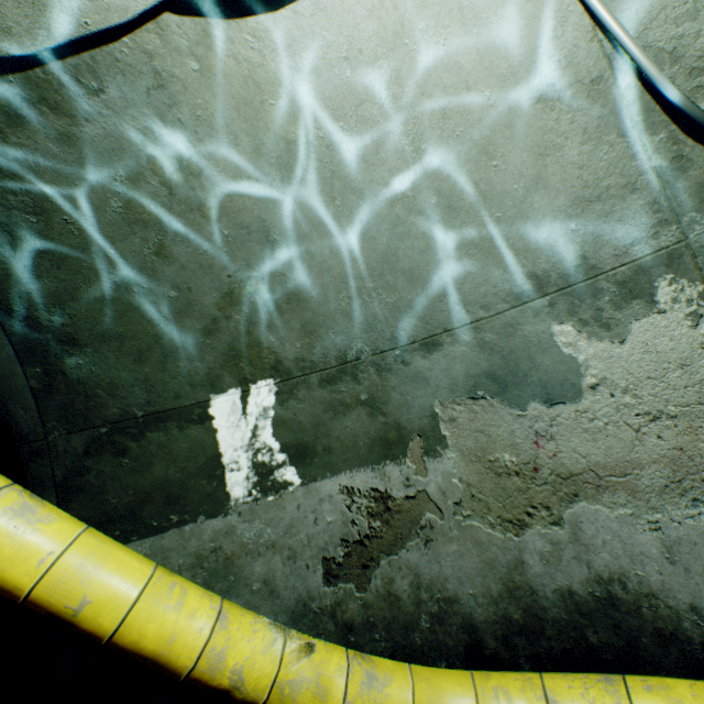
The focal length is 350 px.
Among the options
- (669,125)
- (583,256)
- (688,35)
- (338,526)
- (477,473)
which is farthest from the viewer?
(338,526)

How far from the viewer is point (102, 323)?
2.80m

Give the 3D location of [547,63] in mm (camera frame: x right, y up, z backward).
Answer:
(1031, 1524, -1858)

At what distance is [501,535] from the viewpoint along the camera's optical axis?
267 centimetres

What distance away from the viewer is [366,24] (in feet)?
6.02

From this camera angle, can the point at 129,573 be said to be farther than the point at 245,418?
No

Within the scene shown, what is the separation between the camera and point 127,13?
159 cm

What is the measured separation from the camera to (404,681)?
2.30 metres

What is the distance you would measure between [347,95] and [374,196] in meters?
0.62

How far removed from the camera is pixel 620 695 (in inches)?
80.7

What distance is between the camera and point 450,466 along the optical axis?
9.32 feet

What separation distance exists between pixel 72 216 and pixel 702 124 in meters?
3.58

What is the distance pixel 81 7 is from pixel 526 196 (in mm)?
2475

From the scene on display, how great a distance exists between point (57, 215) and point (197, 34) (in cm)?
148

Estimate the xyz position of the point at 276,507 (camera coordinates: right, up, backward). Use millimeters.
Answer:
(-648, -1338, -3025)

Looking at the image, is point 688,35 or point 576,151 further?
point 576,151

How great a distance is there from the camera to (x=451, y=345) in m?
2.82

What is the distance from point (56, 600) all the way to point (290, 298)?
7.60ft

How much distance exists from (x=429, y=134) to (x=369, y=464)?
2.49m

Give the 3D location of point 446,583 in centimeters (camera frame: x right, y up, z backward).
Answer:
(74, -182, -276)

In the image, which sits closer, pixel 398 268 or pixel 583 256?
pixel 583 256

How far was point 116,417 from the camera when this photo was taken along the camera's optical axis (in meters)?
2.96

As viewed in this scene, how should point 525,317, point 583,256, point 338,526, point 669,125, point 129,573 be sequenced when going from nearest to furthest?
point 669,125 < point 129,573 < point 583,256 < point 525,317 < point 338,526
